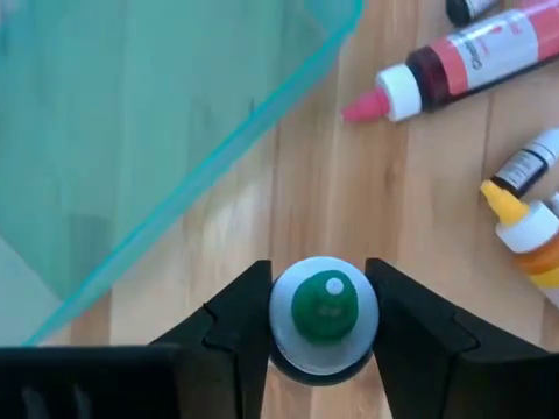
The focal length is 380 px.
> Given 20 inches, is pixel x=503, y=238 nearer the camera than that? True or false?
True.
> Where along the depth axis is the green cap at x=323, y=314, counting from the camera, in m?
0.081 metres.
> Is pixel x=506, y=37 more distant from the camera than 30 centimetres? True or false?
False.
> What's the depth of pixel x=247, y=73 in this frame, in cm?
22.8 centimetres.
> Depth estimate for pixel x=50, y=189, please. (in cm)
24.1 centimetres.
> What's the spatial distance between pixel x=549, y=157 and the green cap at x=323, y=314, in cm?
18.6 centimetres.
